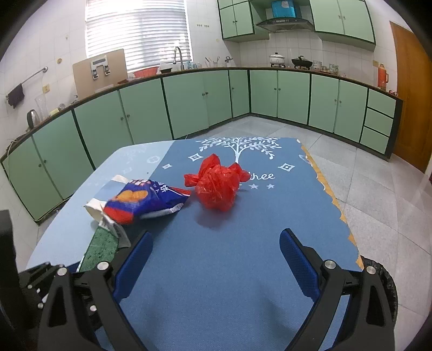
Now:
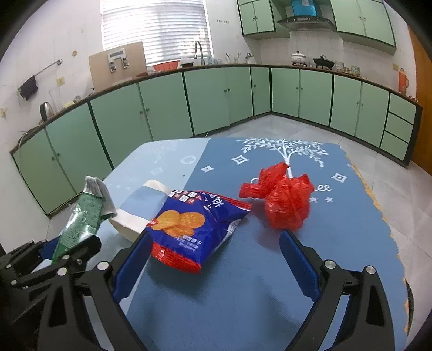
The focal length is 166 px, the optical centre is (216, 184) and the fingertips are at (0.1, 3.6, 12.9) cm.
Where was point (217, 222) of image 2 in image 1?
[162, 203]
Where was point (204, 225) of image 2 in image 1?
[146, 197]
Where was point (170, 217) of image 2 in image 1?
[126, 193]
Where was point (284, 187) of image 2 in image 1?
[209, 172]
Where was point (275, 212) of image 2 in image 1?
[201, 193]
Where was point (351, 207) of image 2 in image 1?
[294, 192]
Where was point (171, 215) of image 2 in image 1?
[127, 193]
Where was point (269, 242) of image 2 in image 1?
[206, 221]
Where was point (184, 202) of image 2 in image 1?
[137, 185]
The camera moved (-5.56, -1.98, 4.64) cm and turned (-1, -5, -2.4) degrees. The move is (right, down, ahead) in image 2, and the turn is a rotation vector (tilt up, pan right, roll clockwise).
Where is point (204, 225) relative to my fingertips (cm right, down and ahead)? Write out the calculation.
In image 1: (146, 197)
Lens distortion: too large to triangulate
Depth by eye ≈ 14.4 cm
Right of the camera = (x - centre x) · depth / focal length = (204 - 216) · 14.4 / 166 = -1.0 cm
Down from the camera = (y - centre y) · depth / focal length = (225 - 184) · 14.4 / 166 = 3.6 cm
From the fingertips = (right, down, depth) - fingertips = (-1.0, 3.6, 14.4) - (0.1, 3.6, 12.9) = (-1.1, 0.0, 1.5) cm
Is that point where the fingertips would close? maybe
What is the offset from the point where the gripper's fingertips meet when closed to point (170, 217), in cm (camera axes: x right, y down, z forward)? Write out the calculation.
In image 1: (126, 193)
Lens distortion: too large to triangulate
Depth by eye ≈ 15.4 cm
Right of the camera ≈ -4.4 cm
Down from the camera ≈ 3.2 cm
From the fingertips = (right, down, depth) - fingertips = (-4.4, 3.2, 15.4) - (0.1, 3.6, 12.9) = (-4.5, -0.4, 2.5) cm
Is that point where the fingertips would close? no
